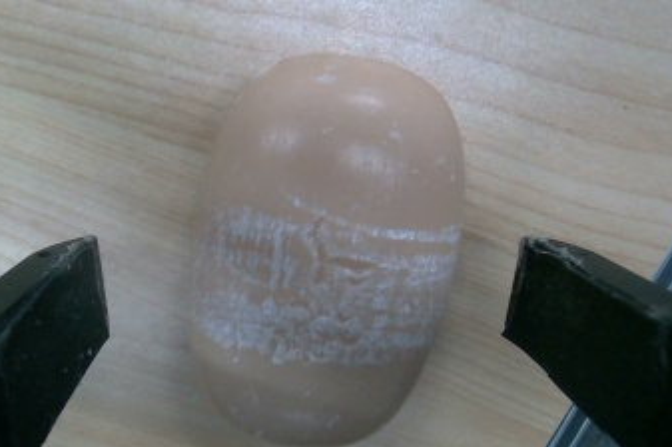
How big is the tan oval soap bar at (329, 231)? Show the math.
Real span ≈ 8.3 cm
Opposite edges: (293, 444), (360, 58)
Apparent span = √((360 − 293)² + (444 − 58)²) = 392 px
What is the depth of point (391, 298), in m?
0.088
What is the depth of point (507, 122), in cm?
10.4
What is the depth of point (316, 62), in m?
0.074
